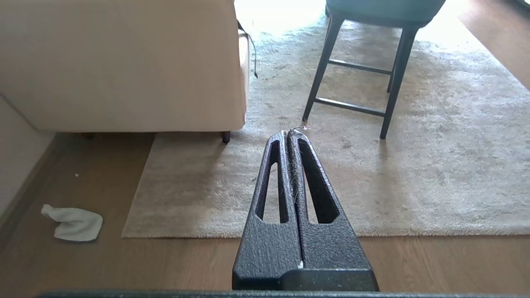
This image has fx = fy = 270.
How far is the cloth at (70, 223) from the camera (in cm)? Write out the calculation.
Real span ≈ 12.0 cm
Edge pixels: (68, 241), (72, 207)
Apparent span = sqrt((72 - 68)^2 + (241 - 207)^2) = 34 px
Distance = focal length * real span / apparent span = 270 * 12.0 / 34 = 95.3 cm
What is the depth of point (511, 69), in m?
1.572
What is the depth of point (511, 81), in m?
1.496
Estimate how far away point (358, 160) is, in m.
1.147
